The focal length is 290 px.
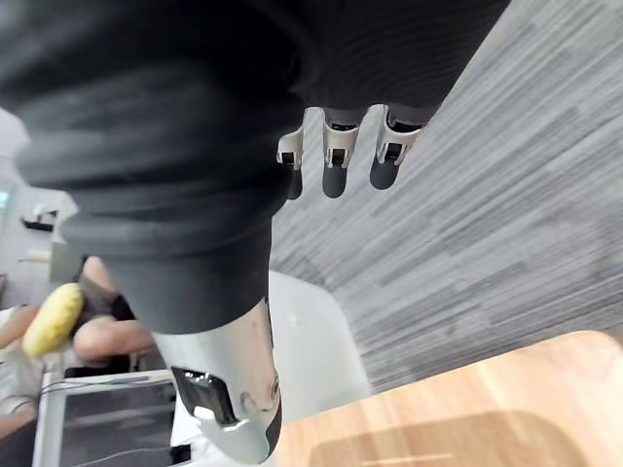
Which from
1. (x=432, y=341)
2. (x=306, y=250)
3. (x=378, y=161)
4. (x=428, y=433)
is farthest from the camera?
(x=306, y=250)

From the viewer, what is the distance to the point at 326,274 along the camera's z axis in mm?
1091

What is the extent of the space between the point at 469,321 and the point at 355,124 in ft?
2.296

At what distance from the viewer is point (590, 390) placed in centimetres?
18.0

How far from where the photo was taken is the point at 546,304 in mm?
581

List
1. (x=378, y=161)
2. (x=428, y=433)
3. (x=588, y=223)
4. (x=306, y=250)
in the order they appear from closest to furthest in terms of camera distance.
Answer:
(x=378, y=161)
(x=428, y=433)
(x=588, y=223)
(x=306, y=250)

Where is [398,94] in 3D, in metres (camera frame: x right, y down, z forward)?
(0.023, -0.037, 0.073)

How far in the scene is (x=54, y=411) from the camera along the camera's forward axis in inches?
39.09

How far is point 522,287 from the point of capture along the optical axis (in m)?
0.617

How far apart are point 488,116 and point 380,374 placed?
2.441ft

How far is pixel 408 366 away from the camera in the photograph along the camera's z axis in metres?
0.800

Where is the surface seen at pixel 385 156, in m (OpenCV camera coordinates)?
(0.044, -0.047, 0.159)

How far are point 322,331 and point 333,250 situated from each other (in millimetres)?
311

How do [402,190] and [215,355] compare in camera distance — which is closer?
[215,355]

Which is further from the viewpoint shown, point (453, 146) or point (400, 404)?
point (453, 146)

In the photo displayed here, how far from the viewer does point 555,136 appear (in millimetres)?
600

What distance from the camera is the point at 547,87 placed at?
0.620 meters

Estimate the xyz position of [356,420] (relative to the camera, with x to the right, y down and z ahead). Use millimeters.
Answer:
(57, 192, 319)

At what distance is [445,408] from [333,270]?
2.680ft

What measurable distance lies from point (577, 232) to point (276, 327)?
0.682 metres

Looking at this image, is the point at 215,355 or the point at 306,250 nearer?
the point at 215,355

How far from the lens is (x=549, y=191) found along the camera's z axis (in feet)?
1.963

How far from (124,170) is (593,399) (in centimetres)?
26.9
